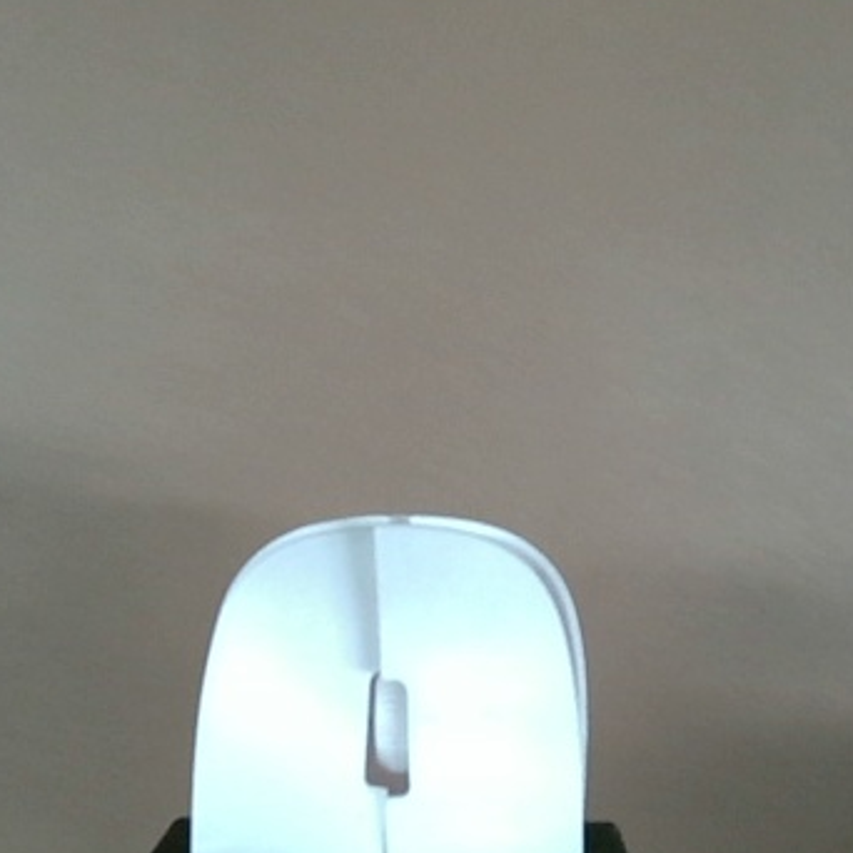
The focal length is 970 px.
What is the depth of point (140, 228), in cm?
27.2
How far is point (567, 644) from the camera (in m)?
0.13
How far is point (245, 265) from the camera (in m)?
0.27
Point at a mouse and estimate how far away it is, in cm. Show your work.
Location: (387, 761)
Opposite edges: (193, 819), (582, 819)
Size in the image = 582 - 193 = 389 px
Physical size: about 5.3 cm
Distance from the camera = focal length * physical size / size in the image = 970 * 5.3 / 389 = 13.2 cm
